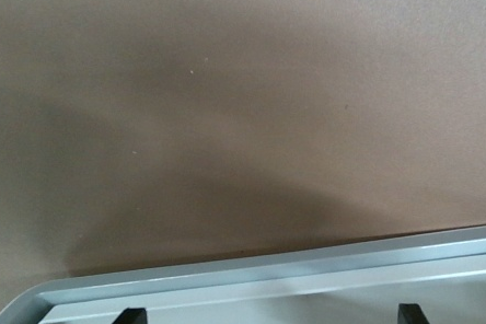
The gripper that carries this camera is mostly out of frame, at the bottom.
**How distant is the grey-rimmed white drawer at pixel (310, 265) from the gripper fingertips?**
Approximately 4 centimetres.

